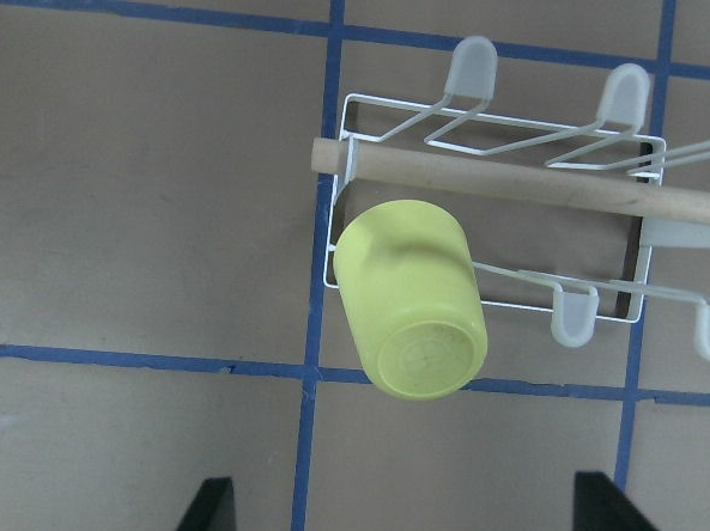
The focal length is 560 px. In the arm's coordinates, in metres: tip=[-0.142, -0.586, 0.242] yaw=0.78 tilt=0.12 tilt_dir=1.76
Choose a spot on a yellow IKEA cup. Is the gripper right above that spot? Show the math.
Yellow IKEA cup: pixel (406, 278)
Spot straight below the gripper: (356, 362)
Gap right in the image ≈ 0.016 m
Gap up in the image ≈ 0.060 m
Image right, in the arm's axes = (cos(yaw), sin(yaw)) = (cos(0.78), sin(0.78)) = (0.711, 0.703)
Image up, in the arm's axes = (-sin(yaw), cos(yaw)) = (-0.703, 0.711)
Move = gap right × image right + gap up × image up = 0.016 × (0.711, 0.703) + 0.060 × (-0.703, 0.711) = (-0.031, 0.054) m
Goal = tip + move = (-0.142, -0.586) + (-0.031, 0.054) = (-0.173, -0.532) m
Length of the move = √((-0.031)² + 0.054²) = 0.062 m
Lined up (within 0.02 m)? 0.062 ≥ 0.02, so no
